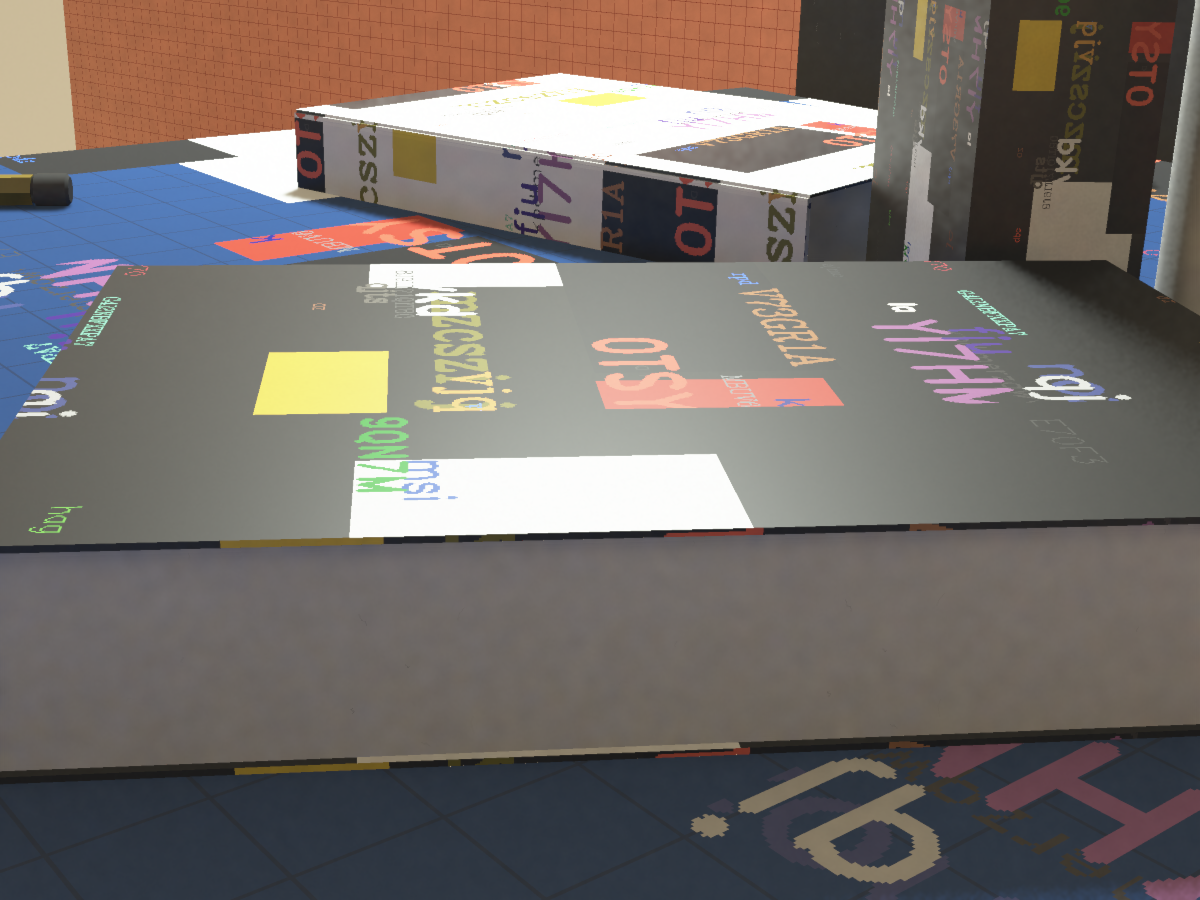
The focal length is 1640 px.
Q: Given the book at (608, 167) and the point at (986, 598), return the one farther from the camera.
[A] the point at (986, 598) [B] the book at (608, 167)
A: [B] the book at (608, 167)
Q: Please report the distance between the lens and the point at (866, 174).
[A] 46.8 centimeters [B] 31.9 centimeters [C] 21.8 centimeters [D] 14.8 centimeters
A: [A] 46.8 centimeters
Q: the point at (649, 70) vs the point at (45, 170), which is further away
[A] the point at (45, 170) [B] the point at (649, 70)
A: [B] the point at (649, 70)
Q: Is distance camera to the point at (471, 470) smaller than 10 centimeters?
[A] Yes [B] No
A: [B] No
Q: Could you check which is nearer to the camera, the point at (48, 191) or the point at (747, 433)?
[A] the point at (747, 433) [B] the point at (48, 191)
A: [A] the point at (747, 433)
